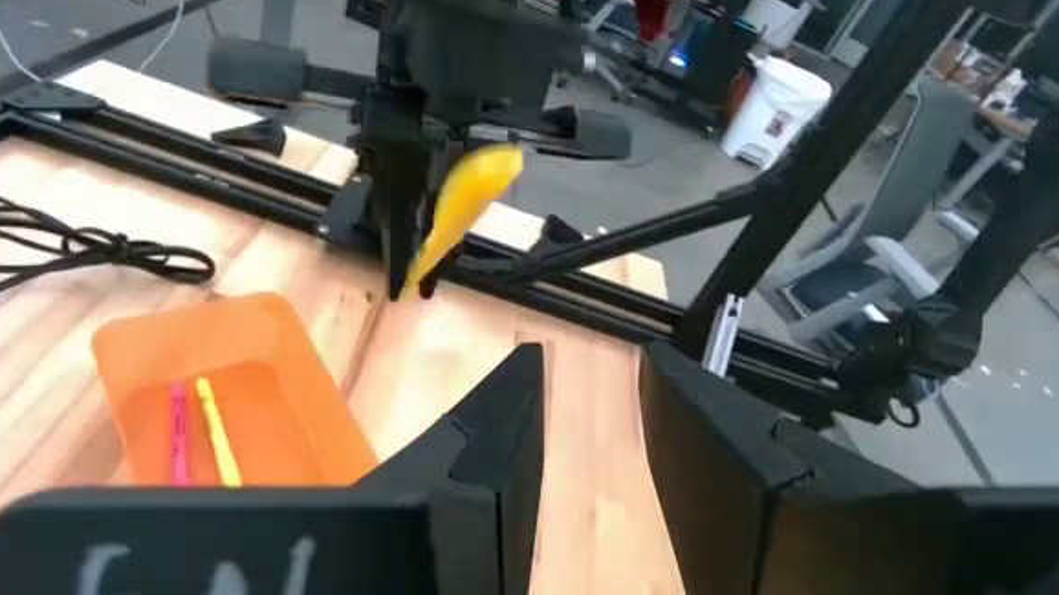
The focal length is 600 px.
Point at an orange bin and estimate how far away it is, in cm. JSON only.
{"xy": [299, 385], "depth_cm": 46.1}
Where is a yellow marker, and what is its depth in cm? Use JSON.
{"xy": [460, 207], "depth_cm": 26.5}
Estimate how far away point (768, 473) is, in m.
0.06
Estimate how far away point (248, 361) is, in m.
0.48
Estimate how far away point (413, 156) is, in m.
0.25
